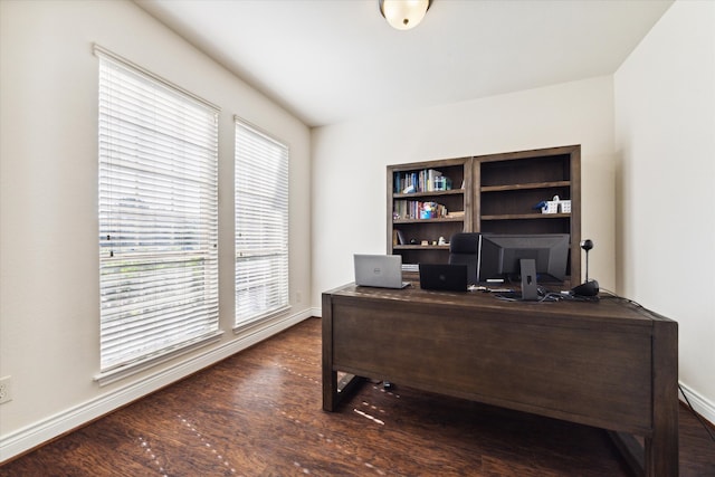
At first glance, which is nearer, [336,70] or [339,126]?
[336,70]

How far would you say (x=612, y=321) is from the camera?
1.24 m

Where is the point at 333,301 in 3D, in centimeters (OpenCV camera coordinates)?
(-16, 40, 181)

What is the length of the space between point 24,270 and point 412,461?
7.35ft

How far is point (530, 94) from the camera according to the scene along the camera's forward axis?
10.0 feet

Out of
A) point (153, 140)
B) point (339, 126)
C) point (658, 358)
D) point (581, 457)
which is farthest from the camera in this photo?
point (339, 126)

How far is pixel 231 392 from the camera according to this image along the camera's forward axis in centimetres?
206

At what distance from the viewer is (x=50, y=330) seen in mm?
1572

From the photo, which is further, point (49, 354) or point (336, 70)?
point (336, 70)

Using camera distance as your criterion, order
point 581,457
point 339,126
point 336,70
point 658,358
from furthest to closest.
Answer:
1. point 339,126
2. point 336,70
3. point 581,457
4. point 658,358

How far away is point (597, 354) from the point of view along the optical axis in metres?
1.28

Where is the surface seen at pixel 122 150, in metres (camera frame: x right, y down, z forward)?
(-1.58, -0.59, 1.88)

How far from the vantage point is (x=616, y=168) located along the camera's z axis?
2.75 metres

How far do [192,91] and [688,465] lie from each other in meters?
3.94

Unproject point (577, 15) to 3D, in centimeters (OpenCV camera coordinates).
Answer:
(159, -162, 203)

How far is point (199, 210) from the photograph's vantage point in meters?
2.41

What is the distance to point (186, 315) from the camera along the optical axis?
2295 mm

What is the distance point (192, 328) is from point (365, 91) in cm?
289

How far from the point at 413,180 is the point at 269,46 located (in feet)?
6.35

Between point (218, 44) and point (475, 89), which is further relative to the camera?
point (475, 89)

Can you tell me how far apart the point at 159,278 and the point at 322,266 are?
214cm

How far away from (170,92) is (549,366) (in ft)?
10.1

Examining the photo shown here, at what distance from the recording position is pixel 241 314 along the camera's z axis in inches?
112
